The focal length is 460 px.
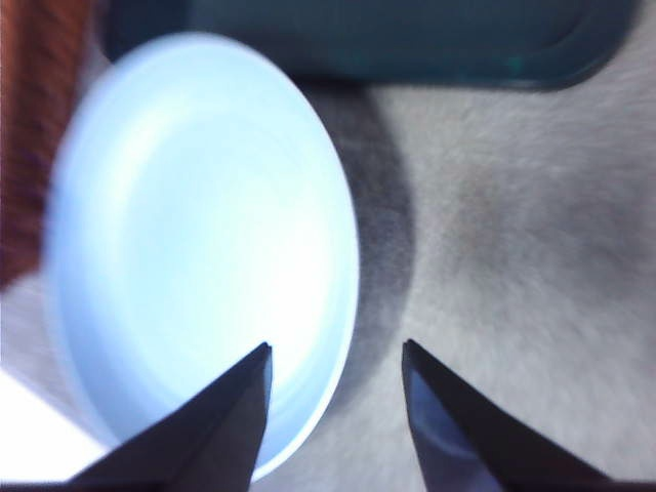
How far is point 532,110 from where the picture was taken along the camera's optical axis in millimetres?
157

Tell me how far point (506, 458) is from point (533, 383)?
0.10 metres

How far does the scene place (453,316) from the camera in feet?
0.56

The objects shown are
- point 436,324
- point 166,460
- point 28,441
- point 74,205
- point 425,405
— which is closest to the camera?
point 166,460

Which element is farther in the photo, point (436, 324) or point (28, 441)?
point (28, 441)

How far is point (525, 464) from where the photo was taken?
0.228 ft

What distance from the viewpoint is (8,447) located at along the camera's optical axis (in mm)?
348

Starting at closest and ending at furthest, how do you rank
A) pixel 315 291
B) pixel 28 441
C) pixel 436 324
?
pixel 436 324
pixel 315 291
pixel 28 441

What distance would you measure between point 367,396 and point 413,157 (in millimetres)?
98

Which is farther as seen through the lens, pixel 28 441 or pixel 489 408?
pixel 28 441

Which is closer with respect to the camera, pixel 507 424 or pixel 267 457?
pixel 507 424

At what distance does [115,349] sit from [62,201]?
8.5 centimetres

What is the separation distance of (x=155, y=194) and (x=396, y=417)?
16.9 cm

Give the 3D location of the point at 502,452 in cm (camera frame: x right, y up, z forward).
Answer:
(2.6, -3.2, 7.3)

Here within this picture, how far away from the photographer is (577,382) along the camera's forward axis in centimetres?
14.9

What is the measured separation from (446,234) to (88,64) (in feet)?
0.81

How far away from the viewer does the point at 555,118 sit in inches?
6.02

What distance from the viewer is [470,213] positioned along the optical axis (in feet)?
0.55

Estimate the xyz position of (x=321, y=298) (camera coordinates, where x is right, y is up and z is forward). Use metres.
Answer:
(-0.007, -0.023, 0.198)

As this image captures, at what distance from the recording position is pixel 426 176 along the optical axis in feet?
0.58

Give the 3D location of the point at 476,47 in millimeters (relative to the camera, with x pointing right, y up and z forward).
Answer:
(48, 68, 160)

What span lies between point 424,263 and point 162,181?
5.96 inches

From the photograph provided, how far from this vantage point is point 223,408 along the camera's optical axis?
0.281 feet
